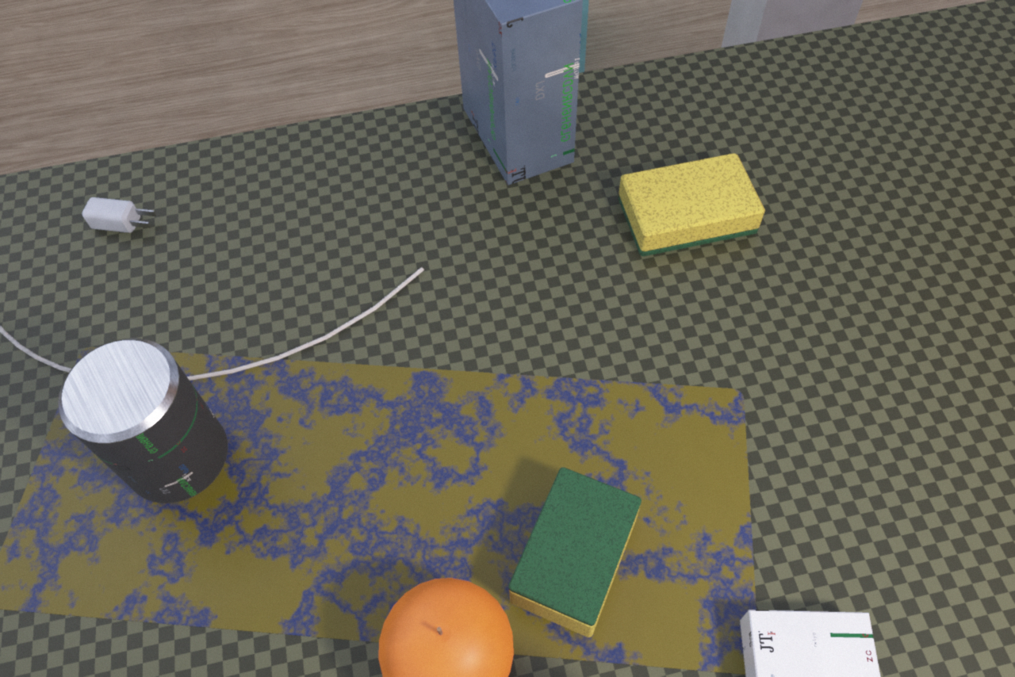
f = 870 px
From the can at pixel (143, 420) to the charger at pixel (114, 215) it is twenty-eight centimetres.
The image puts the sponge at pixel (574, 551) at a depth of fifty-five centimetres.
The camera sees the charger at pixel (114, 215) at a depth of seventy-three centimetres.
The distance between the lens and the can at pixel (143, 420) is fifty-two centimetres.
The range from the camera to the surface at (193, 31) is two hundred seventeen centimetres.
